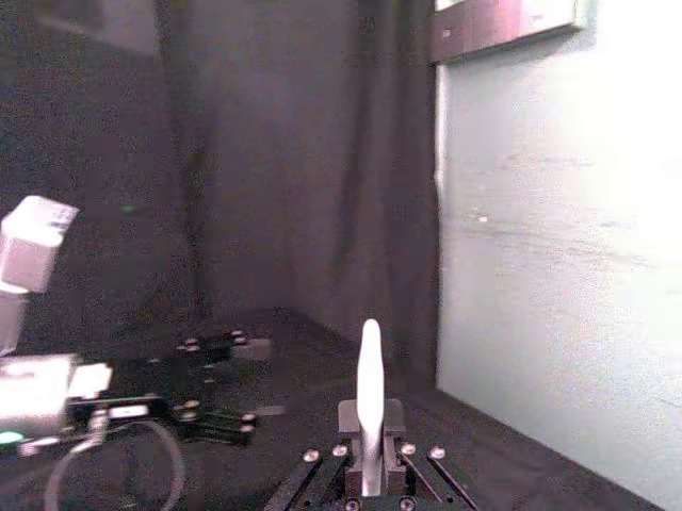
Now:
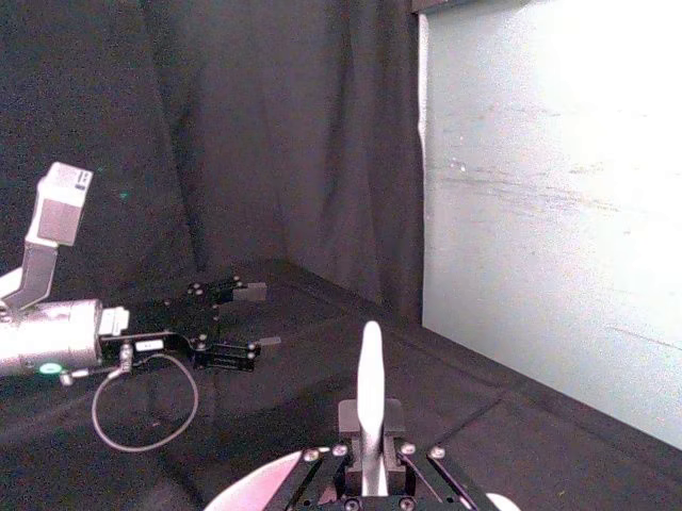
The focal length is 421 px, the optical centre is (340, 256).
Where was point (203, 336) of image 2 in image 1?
[192, 403]
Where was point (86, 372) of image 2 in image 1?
[53, 439]
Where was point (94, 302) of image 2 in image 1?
[69, 358]
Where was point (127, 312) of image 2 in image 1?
[109, 370]
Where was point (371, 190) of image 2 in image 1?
[386, 238]
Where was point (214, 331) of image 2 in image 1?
[206, 397]
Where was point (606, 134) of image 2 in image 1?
[642, 186]
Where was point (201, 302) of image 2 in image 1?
[193, 361]
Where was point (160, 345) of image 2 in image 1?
[141, 411]
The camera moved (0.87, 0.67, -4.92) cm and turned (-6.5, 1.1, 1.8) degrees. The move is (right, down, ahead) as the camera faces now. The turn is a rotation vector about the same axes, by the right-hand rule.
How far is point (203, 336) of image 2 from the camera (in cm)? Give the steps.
Match in image 1: (192, 403)
Lens distortion: small
Without the rotation = (192, 403) rotated by (6.5, -1.1, -1.8) degrees = (192, 357)
Shift in y = 357 − 336 = 21 px
Pixels from centre = 357 − 256 = 101 px
Depth = (focal length × move down − pixels from centre × move ahead) / shift = (421 × 0.67 − 101 × (-4.92)) / 21 = (282.07 − (-496.92)) / 21 = 778.99 / 21 = 37.1 cm
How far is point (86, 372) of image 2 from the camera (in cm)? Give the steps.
Match in image 1: (53, 439)
Lens distortion: small
Without the rotation = (53, 439) rotated by (6.5, -1.1, -1.8) degrees = (59, 395)
Shift in x = 59 − 86 = -27 px
Pixels from centre = 59 − 340 = -281 px
Depth = (focal length × move right − pixels from centre × move ahead) / shift = (421 × 0.87 − (-281) × (-4.92)) / (-27) = (366.27 − 1382.52) / (-27) = -1016.25 / (-27) = 37.6 cm
